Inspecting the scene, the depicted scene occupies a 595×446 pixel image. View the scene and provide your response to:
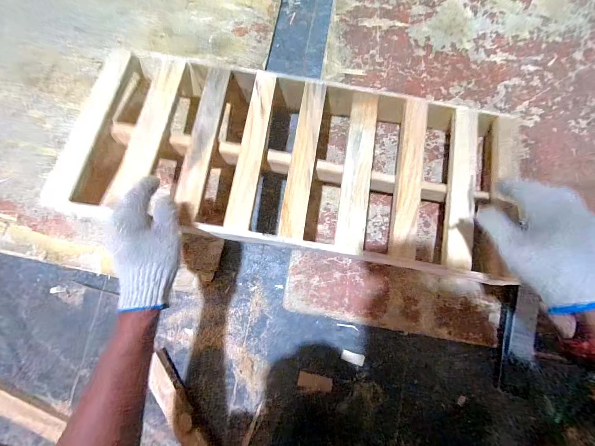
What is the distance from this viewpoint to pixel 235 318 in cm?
49.3

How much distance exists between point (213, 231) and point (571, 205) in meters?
0.425

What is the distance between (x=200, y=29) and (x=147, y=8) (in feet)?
0.480

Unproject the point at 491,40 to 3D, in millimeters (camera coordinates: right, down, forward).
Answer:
(412, -388, 550)

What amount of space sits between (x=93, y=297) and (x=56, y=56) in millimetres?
528

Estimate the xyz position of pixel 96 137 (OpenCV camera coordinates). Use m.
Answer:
(-0.313, -0.133, 0.403)

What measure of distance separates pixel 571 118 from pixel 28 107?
3.656 ft

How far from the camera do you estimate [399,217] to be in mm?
401

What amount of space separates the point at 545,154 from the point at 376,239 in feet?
1.217

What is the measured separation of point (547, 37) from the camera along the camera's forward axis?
0.550 m

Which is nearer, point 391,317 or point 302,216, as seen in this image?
point 302,216

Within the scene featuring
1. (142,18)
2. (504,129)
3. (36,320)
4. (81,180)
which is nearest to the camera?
(81,180)

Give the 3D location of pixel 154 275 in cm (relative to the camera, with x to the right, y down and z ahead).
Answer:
(-16.2, 6.0, 29.3)

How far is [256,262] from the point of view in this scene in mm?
506

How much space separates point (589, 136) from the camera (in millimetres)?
509

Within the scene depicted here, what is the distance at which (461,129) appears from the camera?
0.440 meters

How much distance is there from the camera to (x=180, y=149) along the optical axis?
0.436 metres

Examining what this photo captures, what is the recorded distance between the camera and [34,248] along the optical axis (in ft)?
1.656

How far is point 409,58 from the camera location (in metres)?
0.549

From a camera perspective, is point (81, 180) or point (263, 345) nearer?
point (81, 180)

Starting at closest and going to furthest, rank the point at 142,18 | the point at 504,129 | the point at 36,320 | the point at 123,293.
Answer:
the point at 123,293
the point at 504,129
the point at 36,320
the point at 142,18

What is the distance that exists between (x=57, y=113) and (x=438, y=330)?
0.880 m
